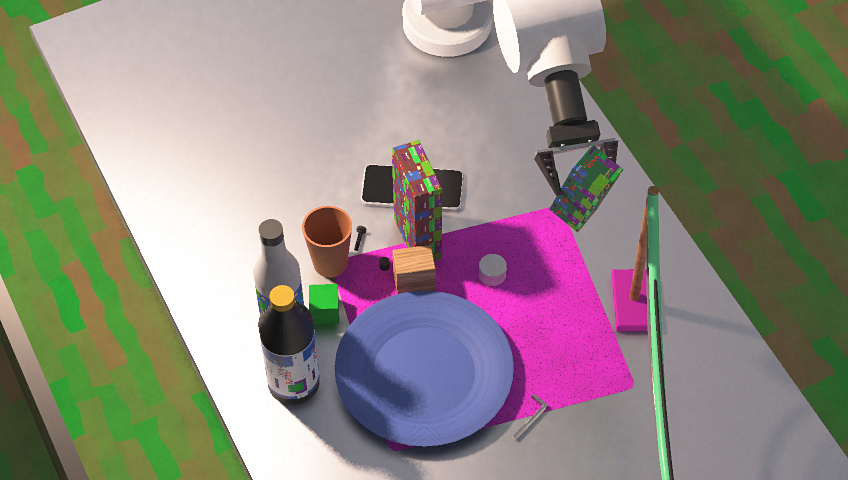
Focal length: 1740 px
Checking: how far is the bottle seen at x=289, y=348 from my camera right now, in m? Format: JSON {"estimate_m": 2.15}
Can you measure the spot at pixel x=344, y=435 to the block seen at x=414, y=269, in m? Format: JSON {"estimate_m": 0.24}
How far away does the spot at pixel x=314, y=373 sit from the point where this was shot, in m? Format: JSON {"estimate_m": 2.24}
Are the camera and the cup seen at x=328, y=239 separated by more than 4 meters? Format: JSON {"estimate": false}
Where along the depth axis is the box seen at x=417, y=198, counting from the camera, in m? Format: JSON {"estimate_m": 2.25}
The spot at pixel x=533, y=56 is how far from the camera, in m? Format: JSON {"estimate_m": 2.10}
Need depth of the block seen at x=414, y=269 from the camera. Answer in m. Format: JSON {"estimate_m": 2.32}
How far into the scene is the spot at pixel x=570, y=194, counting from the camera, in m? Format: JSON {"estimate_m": 2.08}
